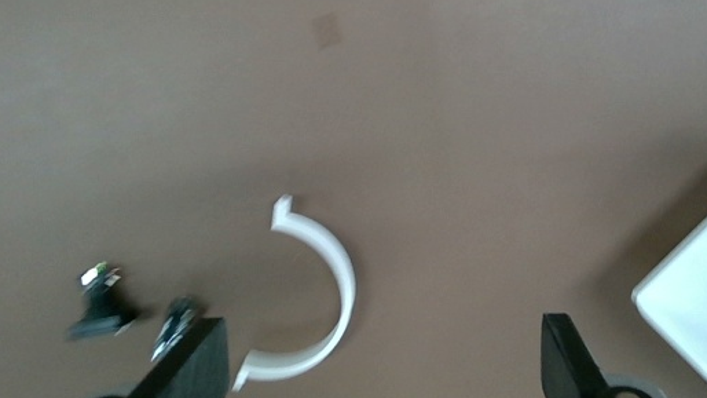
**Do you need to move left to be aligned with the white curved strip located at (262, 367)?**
Yes

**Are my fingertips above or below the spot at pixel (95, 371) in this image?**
Above

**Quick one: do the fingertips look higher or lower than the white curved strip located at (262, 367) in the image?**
Higher

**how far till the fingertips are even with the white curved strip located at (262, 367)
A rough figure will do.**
Approximately 35 centimetres

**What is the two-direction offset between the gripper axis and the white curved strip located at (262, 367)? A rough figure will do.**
Left by 15 centimetres and down by 21 centimetres

